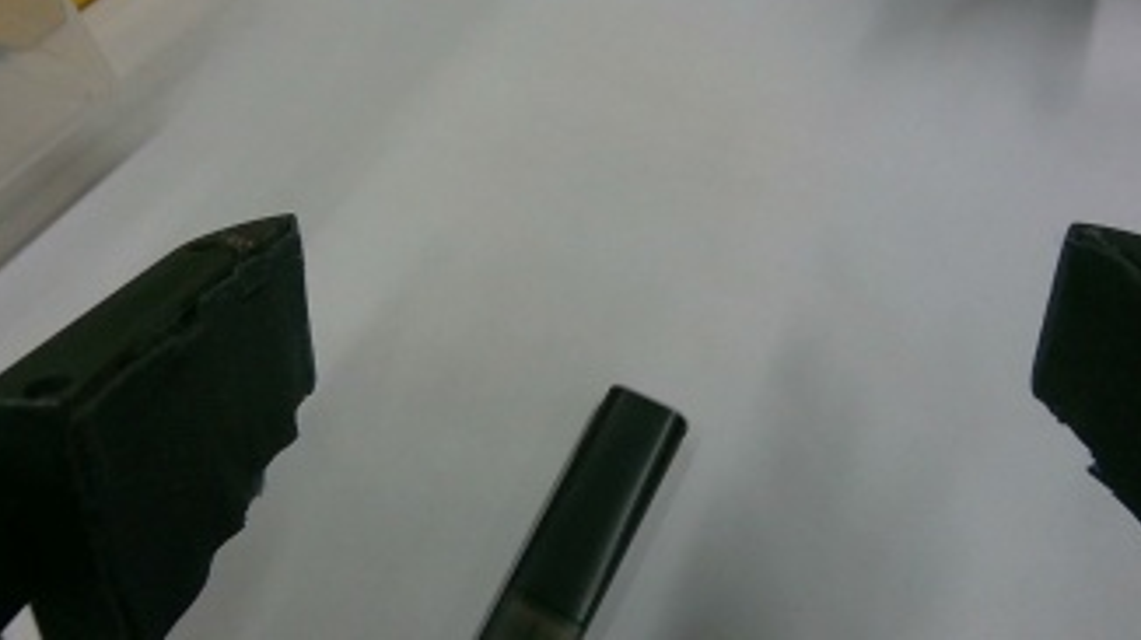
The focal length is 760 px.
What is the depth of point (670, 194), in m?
0.207
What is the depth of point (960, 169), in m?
0.214
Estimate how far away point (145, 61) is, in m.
0.237
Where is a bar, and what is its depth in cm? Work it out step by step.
Location: (586, 508)
Endpoints: (545, 508), (629, 551)
Apparent size = sqrt((629 - 545)**2 + (551 - 508)**2) = 94 px
Real size ~ 1.8 cm
Distance from the camera = focal length * real size / apparent size = 760 * 1.8 / 94 = 14.6 cm
